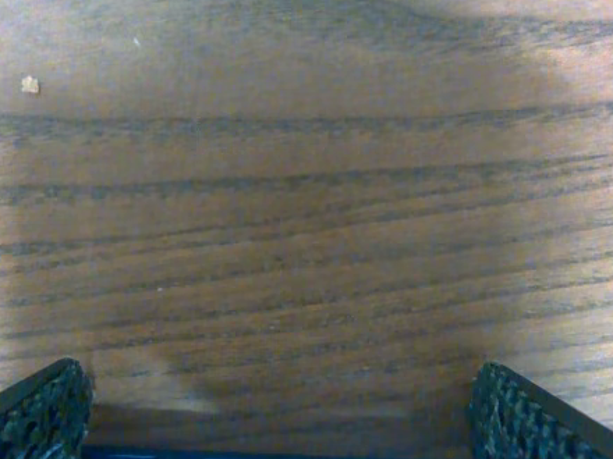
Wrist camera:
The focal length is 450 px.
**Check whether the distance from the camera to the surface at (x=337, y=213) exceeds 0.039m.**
yes

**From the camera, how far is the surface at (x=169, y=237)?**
about 9.3cm

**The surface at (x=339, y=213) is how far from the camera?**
about 9.3cm

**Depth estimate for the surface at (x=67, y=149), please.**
about 9.1cm

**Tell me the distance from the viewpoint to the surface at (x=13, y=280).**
about 9.2cm

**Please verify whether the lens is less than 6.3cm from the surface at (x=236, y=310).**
no

